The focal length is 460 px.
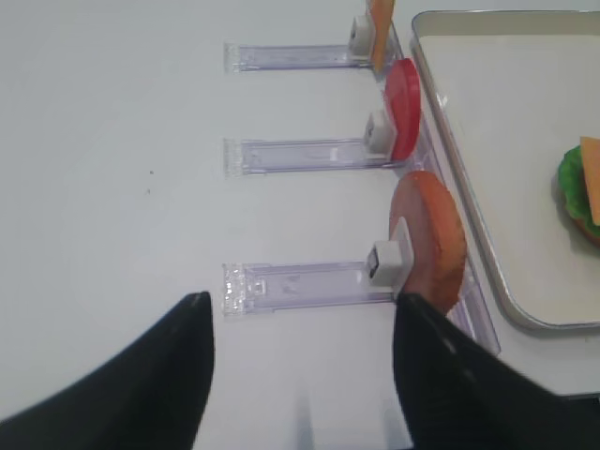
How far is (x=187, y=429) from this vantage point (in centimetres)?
9.7

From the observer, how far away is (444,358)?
8.5 centimetres

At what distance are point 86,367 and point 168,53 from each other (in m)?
0.322

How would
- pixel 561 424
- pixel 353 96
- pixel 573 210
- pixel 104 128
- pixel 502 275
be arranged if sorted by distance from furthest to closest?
pixel 353 96
pixel 104 128
pixel 573 210
pixel 502 275
pixel 561 424

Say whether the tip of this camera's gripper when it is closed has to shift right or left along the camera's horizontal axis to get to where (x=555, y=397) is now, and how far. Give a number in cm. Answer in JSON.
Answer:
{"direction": "right", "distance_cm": 3.9}

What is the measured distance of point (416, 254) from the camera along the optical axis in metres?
0.287

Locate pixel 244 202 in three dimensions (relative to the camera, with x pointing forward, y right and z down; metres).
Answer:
(0.382, -0.047, -0.001)

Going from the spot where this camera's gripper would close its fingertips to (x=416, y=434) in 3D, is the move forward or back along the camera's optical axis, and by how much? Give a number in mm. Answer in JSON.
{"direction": "back", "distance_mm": 19}

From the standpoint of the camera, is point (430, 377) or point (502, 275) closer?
point (430, 377)

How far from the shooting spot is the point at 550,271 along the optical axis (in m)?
0.360

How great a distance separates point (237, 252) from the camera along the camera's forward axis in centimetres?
35.5

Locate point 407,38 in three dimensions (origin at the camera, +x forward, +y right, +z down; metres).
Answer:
(0.521, 0.120, -0.187)

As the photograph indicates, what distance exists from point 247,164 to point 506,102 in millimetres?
271

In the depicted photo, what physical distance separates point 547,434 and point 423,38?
1.720ft

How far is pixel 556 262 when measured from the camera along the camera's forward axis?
365mm

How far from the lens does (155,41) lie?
49.7cm

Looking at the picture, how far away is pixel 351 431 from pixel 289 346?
0.065 metres

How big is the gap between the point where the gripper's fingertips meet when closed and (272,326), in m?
0.211

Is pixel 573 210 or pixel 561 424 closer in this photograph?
pixel 561 424

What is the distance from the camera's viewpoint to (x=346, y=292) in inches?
13.36

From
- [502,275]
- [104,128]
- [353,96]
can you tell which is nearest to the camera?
[502,275]

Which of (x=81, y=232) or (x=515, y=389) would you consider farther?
(x=81, y=232)

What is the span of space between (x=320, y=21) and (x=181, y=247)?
0.320 meters

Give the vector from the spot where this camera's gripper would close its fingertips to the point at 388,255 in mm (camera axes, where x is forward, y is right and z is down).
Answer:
(189, 58, 7)

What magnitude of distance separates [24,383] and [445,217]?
0.281 m

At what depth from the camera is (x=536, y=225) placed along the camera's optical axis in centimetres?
38.4

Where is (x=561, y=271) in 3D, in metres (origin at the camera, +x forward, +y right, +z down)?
(0.360, 0.202, 0.052)
